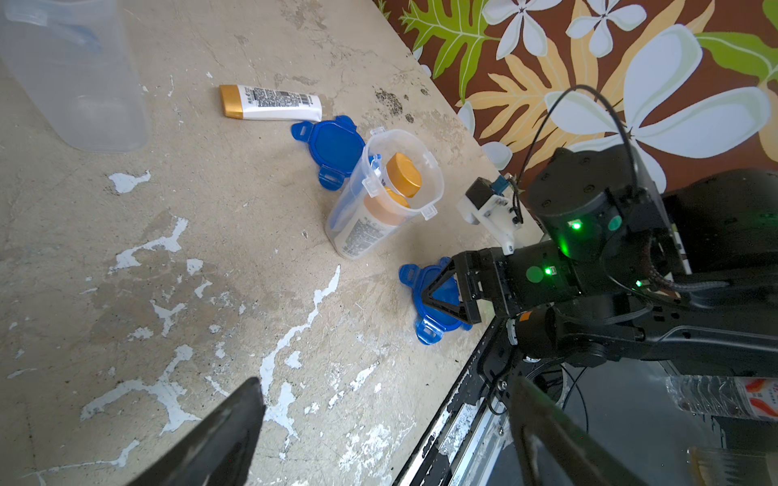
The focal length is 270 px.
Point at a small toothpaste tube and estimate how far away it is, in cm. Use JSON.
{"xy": [249, 102], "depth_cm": 32.6}
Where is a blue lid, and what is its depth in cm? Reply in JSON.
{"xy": [336, 144], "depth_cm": 38.8}
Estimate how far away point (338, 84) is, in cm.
44.4
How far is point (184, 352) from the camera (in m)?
0.235
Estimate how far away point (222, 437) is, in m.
0.071
